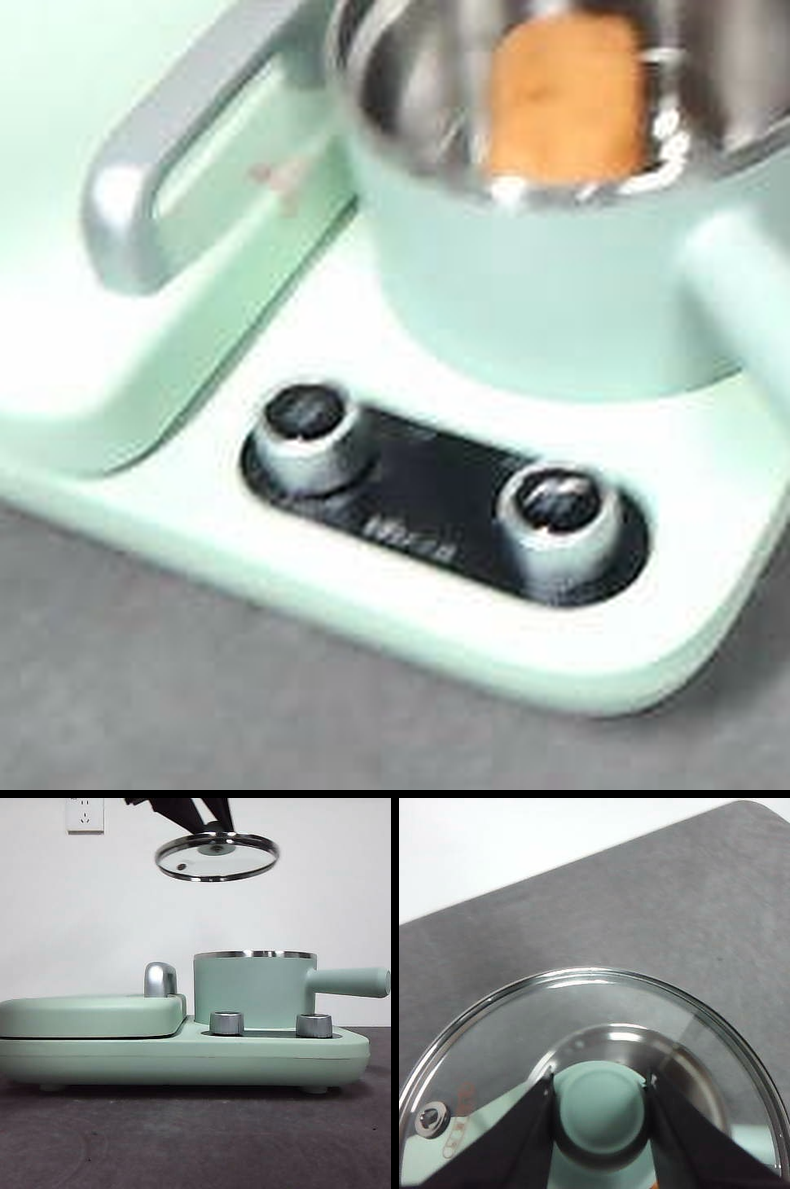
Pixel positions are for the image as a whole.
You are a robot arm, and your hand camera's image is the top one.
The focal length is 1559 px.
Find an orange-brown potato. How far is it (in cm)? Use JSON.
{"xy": [563, 94], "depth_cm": 43.9}
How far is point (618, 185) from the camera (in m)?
0.41
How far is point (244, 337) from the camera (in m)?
0.52
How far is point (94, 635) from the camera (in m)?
0.52
